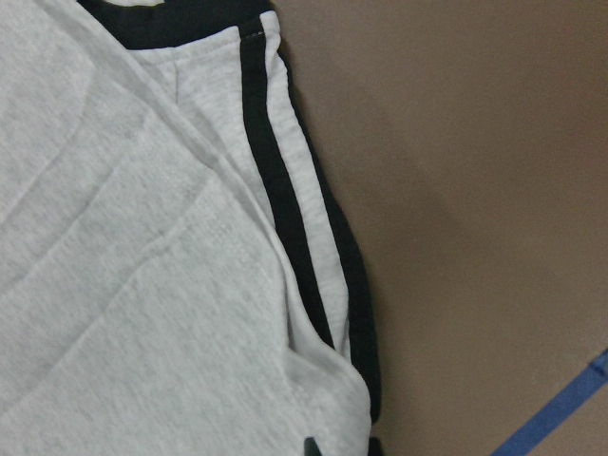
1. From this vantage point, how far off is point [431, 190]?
Around 19.2 centimeters
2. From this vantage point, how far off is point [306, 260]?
Around 19.8 centimeters
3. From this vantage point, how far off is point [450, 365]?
Around 19.0 centimeters
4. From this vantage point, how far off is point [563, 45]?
Around 18.5 centimeters
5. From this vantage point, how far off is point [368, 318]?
Around 19.3 centimeters
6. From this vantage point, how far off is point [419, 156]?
Around 19.3 centimeters
